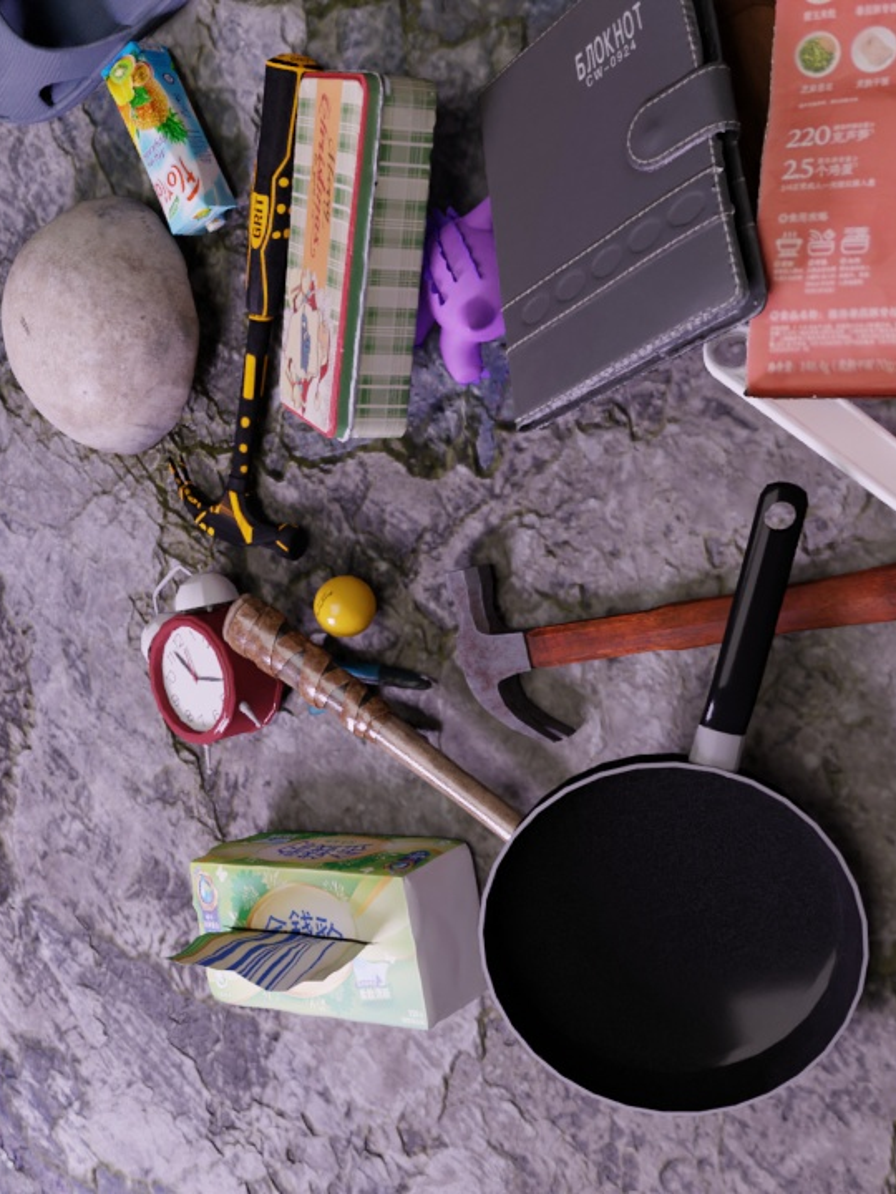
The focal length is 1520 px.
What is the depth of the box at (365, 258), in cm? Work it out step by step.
Edge pixels: (365, 71), (342, 440)
Actual span ≈ 21.8 cm
Span in pixels = √((365 - 342)² + (440 - 71)²) = 370 px
Depth = focal length × actual span / span in pixels = 1520 × 21.8 / 370 = 89.6 cm
